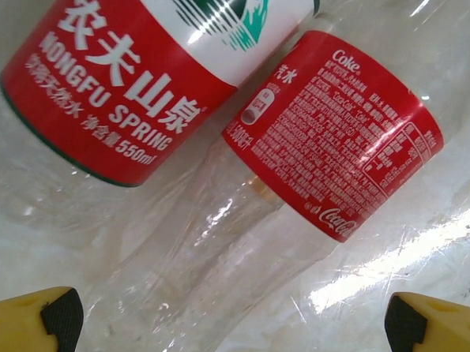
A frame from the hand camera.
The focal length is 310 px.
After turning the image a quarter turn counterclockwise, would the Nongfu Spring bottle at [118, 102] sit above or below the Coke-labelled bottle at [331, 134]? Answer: below
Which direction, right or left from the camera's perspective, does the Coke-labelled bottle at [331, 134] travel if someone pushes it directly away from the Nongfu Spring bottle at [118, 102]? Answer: right
